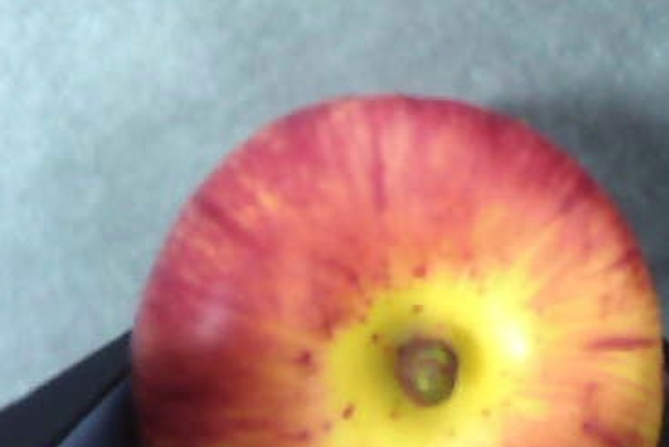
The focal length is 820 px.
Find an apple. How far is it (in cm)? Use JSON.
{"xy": [400, 320], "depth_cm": 8.8}
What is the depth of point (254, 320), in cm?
8.6
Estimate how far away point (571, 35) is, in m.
0.149
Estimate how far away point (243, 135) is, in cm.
16.4
